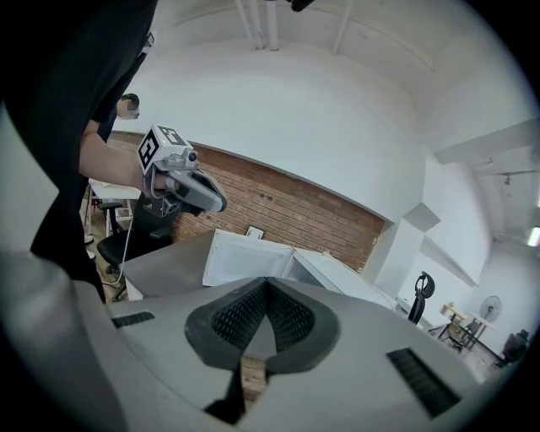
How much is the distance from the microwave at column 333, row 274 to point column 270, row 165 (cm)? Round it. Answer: They're about 79 centimetres apart.
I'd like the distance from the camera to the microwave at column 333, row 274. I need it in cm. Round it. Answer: Close to 42 centimetres.
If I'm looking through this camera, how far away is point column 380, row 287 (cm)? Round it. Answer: Around 82 centimetres.
